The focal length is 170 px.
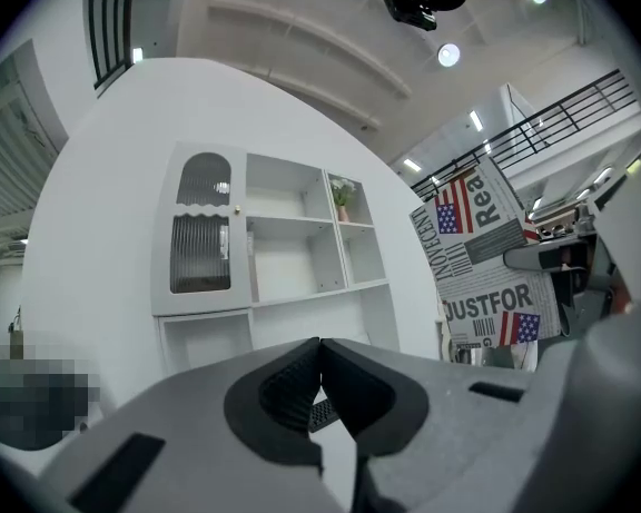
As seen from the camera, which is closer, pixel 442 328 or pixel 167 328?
pixel 167 328

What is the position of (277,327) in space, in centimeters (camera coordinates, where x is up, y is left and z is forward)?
(-33.4, 19.9, 73.5)

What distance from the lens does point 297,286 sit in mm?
843

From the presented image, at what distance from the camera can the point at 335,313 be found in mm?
914

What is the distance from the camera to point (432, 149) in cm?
378.1

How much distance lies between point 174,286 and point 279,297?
1.536 feet

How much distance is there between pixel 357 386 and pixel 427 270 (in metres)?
1.916

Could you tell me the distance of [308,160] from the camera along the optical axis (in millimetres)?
1134

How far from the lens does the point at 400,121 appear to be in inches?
143.33

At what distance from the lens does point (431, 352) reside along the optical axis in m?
1.317

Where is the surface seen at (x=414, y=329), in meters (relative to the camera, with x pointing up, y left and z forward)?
(-0.614, -0.791, 1.242)

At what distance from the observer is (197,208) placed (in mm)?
464

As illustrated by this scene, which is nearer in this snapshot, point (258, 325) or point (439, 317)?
point (258, 325)

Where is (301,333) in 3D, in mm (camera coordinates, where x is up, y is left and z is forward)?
(-380, 95, 781)

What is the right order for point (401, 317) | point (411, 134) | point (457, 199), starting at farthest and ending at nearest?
point (411, 134), point (401, 317), point (457, 199)

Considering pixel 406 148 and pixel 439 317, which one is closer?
pixel 439 317

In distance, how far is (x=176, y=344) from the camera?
416 millimetres

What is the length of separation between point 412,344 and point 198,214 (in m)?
1.599

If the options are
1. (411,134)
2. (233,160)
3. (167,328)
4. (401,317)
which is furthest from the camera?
(411,134)

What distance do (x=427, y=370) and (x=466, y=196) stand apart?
0.262 meters

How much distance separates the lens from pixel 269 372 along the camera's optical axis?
0.066m

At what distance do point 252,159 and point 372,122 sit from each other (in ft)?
16.441

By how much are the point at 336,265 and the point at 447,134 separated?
5.295 meters
